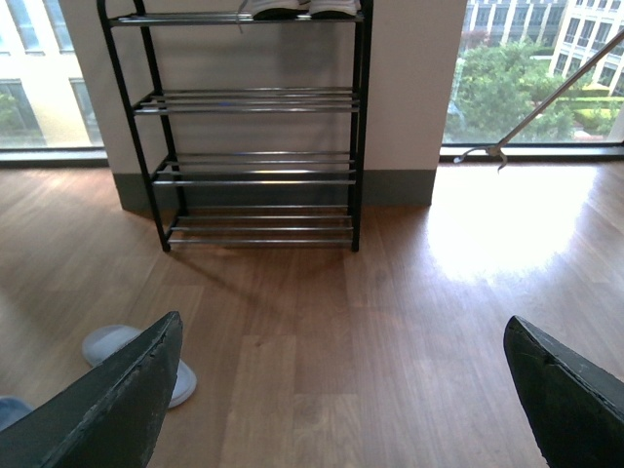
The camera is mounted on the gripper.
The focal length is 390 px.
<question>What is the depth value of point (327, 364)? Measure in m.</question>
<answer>around 0.72 m</answer>
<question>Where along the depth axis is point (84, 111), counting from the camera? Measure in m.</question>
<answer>around 1.43 m</answer>
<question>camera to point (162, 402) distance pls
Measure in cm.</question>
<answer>around 9 cm</answer>
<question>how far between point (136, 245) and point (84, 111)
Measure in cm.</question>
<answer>around 71 cm</answer>
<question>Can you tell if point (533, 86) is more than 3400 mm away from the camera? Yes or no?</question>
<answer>no</answer>
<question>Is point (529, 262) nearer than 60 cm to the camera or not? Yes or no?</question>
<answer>no</answer>
